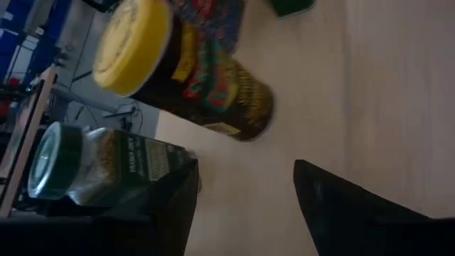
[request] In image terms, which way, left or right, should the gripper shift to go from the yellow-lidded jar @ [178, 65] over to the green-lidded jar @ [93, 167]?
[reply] left
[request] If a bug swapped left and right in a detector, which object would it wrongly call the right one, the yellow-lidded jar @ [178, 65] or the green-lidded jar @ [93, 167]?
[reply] the green-lidded jar
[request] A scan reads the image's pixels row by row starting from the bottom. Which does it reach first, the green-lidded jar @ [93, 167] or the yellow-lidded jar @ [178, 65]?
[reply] the green-lidded jar
